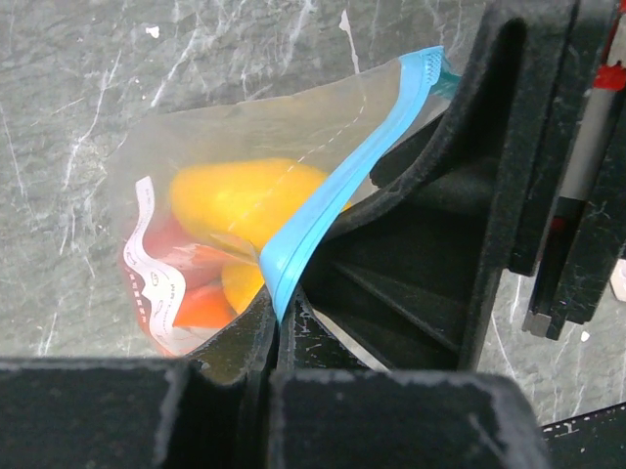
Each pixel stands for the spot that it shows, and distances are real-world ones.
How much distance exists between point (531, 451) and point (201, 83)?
1.303 ft

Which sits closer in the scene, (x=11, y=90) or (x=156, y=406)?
(x=156, y=406)

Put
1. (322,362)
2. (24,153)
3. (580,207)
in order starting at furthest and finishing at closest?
(24,153)
(580,207)
(322,362)

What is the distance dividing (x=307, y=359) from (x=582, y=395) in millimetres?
447

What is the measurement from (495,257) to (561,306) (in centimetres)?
4.6

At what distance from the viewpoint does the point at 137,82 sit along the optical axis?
369 mm

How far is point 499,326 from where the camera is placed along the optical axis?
15.96 inches

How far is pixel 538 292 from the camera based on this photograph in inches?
4.93

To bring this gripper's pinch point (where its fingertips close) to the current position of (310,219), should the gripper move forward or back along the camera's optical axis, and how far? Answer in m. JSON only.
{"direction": "back", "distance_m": 0.021}

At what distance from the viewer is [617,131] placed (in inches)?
3.57

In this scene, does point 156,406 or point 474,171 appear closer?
point 156,406

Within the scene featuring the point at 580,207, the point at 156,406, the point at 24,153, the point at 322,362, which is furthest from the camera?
the point at 24,153

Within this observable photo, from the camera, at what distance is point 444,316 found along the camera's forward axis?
112mm

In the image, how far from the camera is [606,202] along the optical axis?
9.9cm

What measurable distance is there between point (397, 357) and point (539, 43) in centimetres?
9.0

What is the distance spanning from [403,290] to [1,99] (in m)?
0.394

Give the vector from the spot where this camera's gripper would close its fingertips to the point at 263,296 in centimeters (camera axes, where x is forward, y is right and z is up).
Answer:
(-2.8, -0.5, 0.1)

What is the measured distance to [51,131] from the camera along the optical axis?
35.5 cm

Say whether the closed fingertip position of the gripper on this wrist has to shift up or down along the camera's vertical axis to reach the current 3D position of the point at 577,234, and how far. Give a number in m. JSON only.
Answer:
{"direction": "up", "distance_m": 0.018}

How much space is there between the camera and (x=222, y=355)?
0.081 meters

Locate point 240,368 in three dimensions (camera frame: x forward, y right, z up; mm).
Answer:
(74, -13, -24)

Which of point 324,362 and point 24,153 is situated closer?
point 324,362

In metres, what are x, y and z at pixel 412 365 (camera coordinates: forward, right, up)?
(0.123, 0.029, -0.038)

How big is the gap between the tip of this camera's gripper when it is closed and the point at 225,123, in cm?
26.8

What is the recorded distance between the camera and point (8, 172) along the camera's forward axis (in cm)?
34.7

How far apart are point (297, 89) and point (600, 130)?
32.8 centimetres

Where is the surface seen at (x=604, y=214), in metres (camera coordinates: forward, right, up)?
(0.100, 0.069, 0.005)
